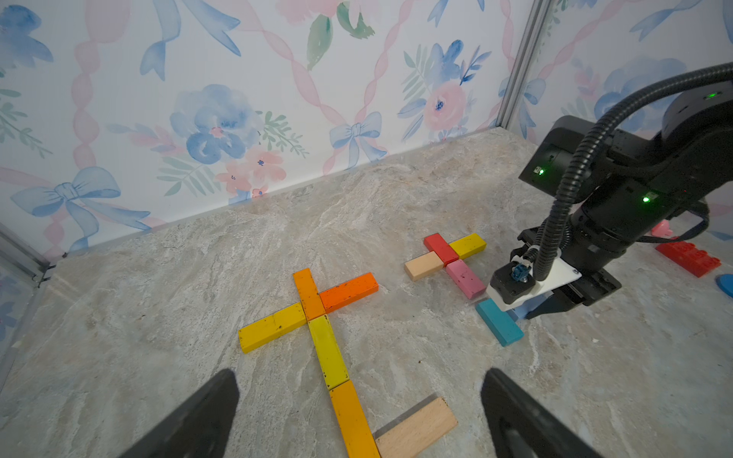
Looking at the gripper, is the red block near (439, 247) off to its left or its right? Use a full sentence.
Relative to the end effector, the red block near (439, 247) falls on the right.
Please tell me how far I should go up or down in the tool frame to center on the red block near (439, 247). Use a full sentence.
The TCP, moving up or down in the gripper frame to center on the red block near (439, 247), needs to go 13.8 cm down.
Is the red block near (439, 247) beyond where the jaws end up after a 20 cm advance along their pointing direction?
Yes
